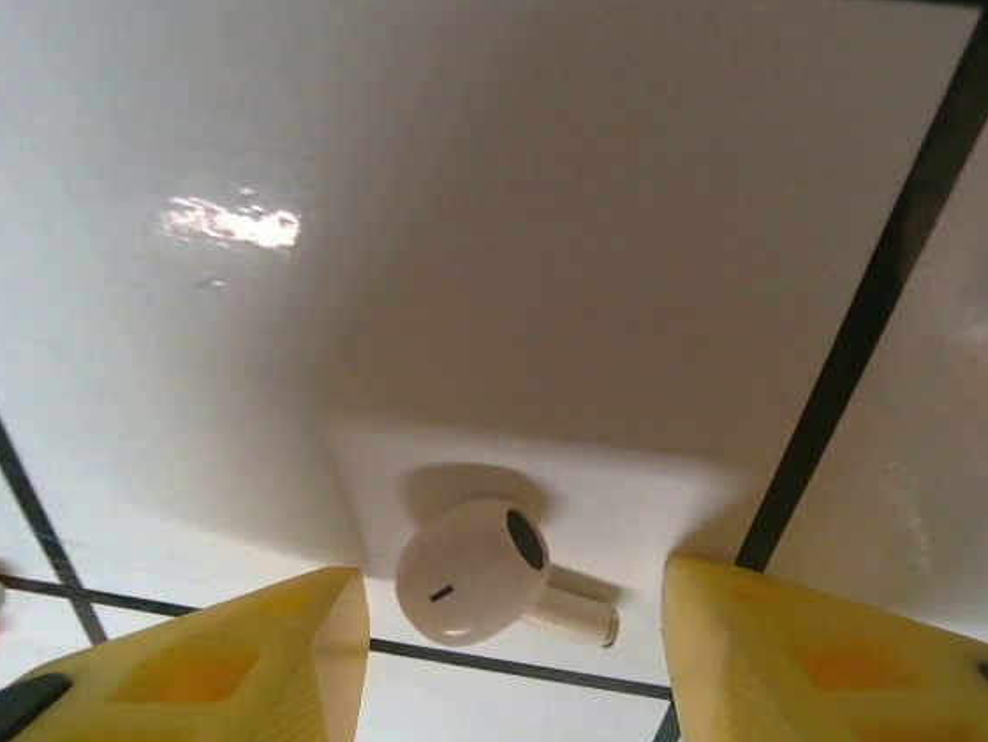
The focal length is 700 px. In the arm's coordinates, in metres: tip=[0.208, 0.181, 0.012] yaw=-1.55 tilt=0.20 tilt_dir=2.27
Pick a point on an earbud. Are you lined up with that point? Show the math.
Earbud: at (472, 573)
Going straight down, the gripper lands at: (513, 599)
Offset right in the picture: about -0.004 m
Offset up in the picture: about 0.012 m
Picture right, in the arm's axes = (cos(yaw), sin(yaw)) = (cos(-1.55), sin(-1.55)) = (0.021, -1.000)
Picture up, in the arm's axes = (-sin(yaw), cos(yaw)) = (1.000, 0.021)
Move = offset right * picture right + offset up * picture up = -0.004 * (0.021, -1.000) + 0.012 * (1.000, 0.021) = (0.012, 0.004) m
Goal = tip + move = (0.208, 0.181) + (0.012, 0.004) = (0.220, 0.185) m
Distance to move = sqrt(0.012^2 + 0.004^2) = 0.013 m
Lined up (within 0.02 m)? 0.013 < 0.02, so yes
